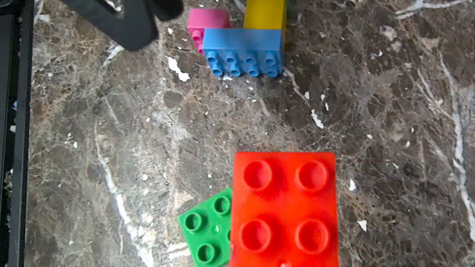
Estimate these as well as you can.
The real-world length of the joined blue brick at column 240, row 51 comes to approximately 6.3 cm.
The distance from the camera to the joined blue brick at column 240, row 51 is 24.9 cm.
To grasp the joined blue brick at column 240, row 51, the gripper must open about 3.6 cm.
